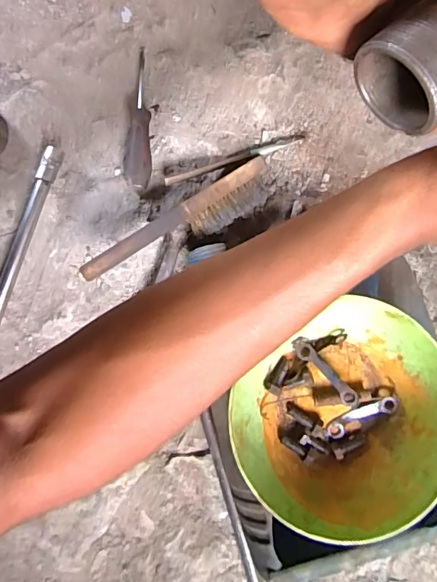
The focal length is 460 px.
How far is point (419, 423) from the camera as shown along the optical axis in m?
0.439

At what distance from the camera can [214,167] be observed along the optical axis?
20.76 inches

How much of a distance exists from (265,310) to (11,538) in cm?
43.9

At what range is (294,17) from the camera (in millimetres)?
159

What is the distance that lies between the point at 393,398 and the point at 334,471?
88 mm

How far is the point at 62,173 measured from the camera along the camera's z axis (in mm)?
540

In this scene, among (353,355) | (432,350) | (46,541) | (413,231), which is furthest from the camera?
(46,541)

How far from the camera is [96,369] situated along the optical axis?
0.249 metres

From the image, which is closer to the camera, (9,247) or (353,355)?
(353,355)

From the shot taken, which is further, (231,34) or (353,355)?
(231,34)

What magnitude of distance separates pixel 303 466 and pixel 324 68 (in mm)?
448

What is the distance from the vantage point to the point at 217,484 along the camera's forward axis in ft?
1.740

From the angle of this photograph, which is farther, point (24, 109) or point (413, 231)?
point (24, 109)

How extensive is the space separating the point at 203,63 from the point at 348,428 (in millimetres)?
452

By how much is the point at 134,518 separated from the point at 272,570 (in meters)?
0.157

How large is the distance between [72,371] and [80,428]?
3.2 cm

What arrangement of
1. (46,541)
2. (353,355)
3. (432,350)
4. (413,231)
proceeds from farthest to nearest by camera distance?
1. (46,541)
2. (353,355)
3. (432,350)
4. (413,231)

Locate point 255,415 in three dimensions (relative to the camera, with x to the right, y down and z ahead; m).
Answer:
(0.036, 0.112, 0.458)

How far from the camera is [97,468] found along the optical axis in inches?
9.67

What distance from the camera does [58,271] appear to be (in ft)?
1.769

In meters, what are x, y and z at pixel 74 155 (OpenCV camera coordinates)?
(-0.176, -0.168, 0.548)

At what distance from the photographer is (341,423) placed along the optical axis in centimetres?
46.9

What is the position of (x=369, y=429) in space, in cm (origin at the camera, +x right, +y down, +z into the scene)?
(14.6, 12.8, 46.5)
